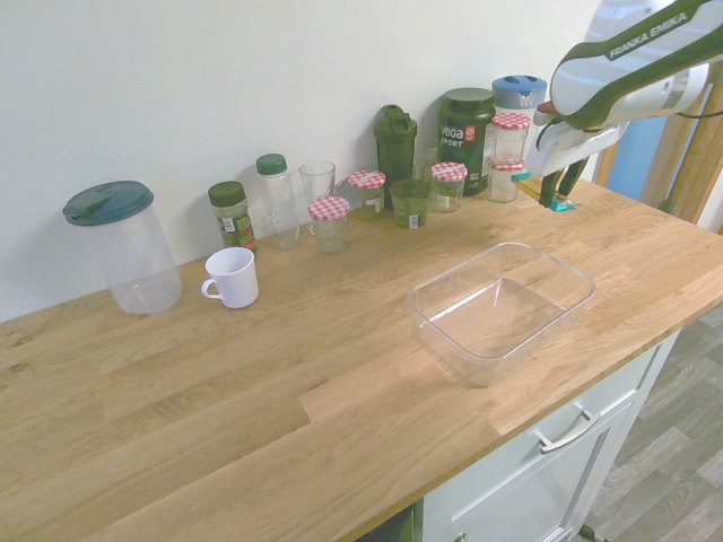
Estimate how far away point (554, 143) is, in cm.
67.0
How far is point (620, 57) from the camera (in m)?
0.470
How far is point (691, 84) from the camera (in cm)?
52.8
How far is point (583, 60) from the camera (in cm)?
51.5
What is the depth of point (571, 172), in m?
0.788
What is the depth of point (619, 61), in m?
0.473
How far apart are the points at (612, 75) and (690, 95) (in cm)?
13.6
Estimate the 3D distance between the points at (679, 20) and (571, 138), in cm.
27.7
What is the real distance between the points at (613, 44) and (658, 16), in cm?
5.0
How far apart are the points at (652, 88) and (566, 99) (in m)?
0.094
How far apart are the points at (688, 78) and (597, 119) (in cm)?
11.1
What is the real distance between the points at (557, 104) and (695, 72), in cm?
15.3
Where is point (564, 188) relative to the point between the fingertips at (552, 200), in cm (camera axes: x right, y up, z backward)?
1.6, 2.1, 1.1
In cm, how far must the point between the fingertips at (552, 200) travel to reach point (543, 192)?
3.9
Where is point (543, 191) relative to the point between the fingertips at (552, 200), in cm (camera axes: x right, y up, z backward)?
-2.8, 1.2, 2.8
